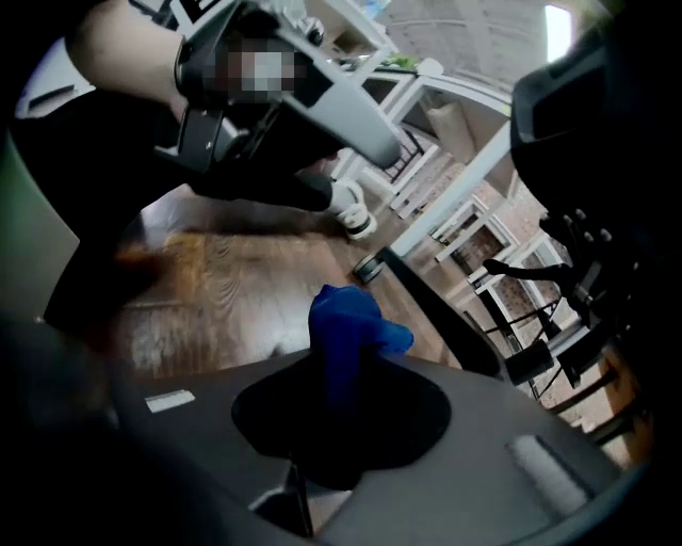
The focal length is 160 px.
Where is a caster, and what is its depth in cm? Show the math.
Position in the image: (370, 266)
Opposite edges: (358, 279), (377, 259)
Span in the image = √((377 − 358)² + (279 − 259)²) = 28 px
True span ≈ 6.3 cm
Distance from the camera = focal length × true span / span in the image = 160 × 6.3 / 28 = 36.0 cm
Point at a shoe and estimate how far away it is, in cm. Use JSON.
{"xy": [356, 219], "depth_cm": 42.4}
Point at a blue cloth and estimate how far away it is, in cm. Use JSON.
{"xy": [346, 324], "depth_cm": 9.2}
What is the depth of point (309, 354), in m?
0.085
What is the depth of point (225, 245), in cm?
23.1
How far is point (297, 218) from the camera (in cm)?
40.9
